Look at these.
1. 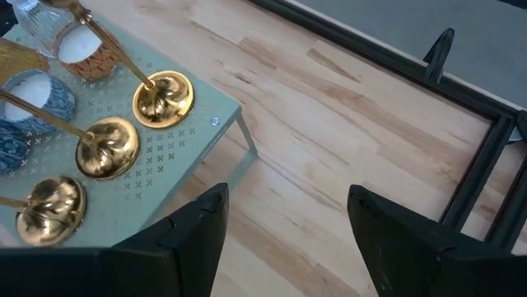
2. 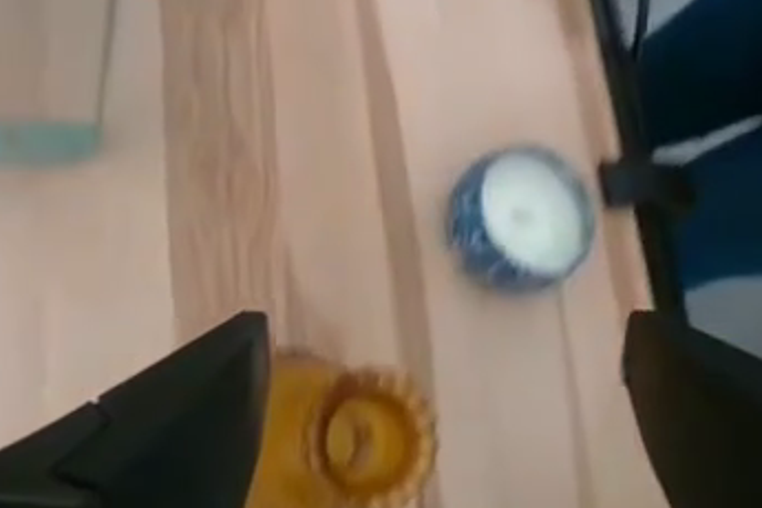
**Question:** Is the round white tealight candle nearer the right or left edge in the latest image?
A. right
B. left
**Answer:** A

